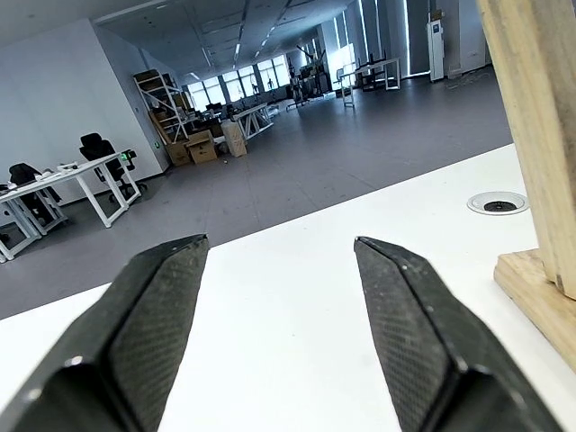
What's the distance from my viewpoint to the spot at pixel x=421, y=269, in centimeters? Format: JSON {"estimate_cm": 6.7}
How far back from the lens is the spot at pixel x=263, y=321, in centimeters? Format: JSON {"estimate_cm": 25.9}
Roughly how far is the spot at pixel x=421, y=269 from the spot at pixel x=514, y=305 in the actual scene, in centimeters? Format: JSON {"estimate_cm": 19.7}
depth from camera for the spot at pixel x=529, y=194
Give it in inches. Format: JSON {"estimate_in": 6.5}
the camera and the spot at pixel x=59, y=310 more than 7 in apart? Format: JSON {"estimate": true}
